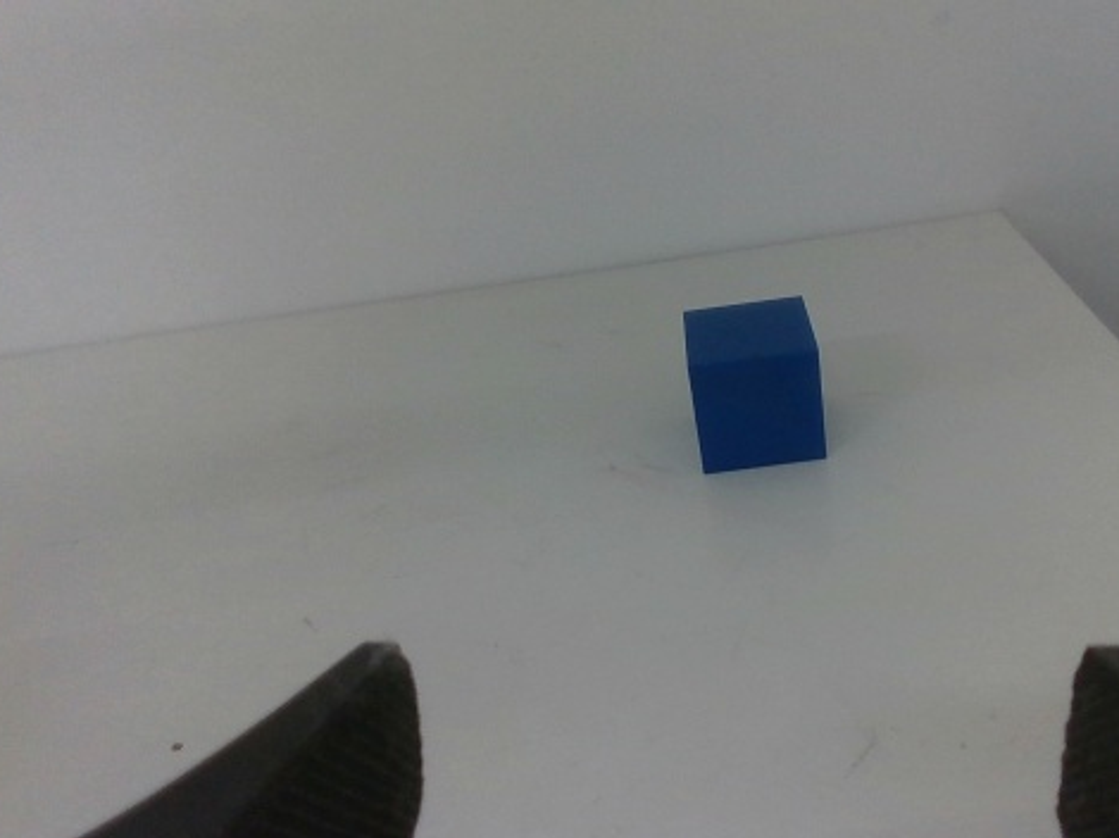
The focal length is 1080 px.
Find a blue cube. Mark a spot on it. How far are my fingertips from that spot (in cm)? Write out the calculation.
Where the fingertips would meet: at (748, 712), depth: about 11.9 cm
Blue cube: at (753, 353), depth: about 41.0 cm
Ahead = object depth - fingertip depth = 41.0 - 11.9 = 29.1 cm
Right of the fingertips: about 1.8 cm
Down from the fingertips: about -5.9 cm
Distance = sqrt(ahead^2 + right^2 + down^2) = sqrt(29.1^2 + 1.8^2 + (-5.9)^2) = 29.7 cm
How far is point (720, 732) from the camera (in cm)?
32.0
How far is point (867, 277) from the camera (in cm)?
58.6
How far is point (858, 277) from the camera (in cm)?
58.7
